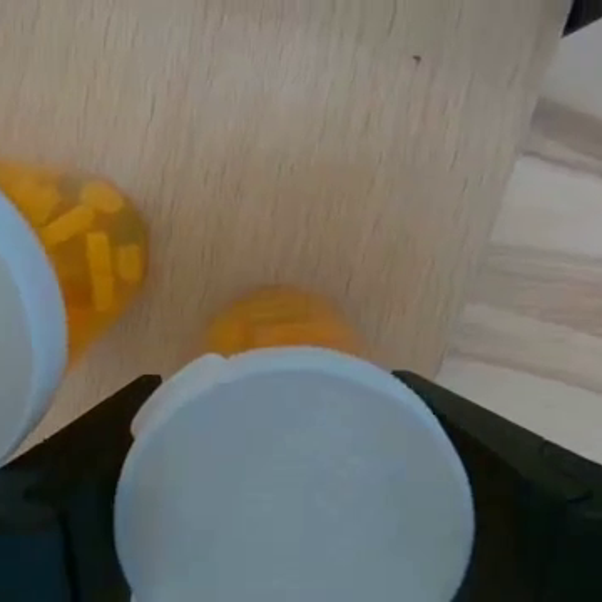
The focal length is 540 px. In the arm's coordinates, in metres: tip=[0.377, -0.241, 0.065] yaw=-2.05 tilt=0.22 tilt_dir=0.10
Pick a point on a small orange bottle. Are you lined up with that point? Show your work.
Small orange bottle: pixel (295, 485)
Going straight down, the gripper lands at: (276, 396)
Gap right in the picture: about 0.003 m
Gap up in the picture: about 0.006 m, ignoring height (the point only appears below the landing spot because of the viewpoint)
Picture right, in the arm's axes = (cos(yaw), sin(yaw)) = (cos(-2.05), sin(-2.05)) = (-0.461, -0.887)
Picture up, in the arm's axes = (-sin(yaw), cos(yaw)) = (0.887, -0.461)
Move = gap right * picture right + gap up * picture up = 0.003 * (-0.461, -0.887) + 0.006 * (0.887, -0.461) = (0.004, -0.005) m
New position = tip + move = (0.377, -0.241) + (0.004, -0.005) = (0.381, -0.246) m
Length of the move = sqrt(0.004^2 + (-0.005)^2) = 0.006 m
Lined up (within 0.02 m)? 0.006 < 0.02, so yes
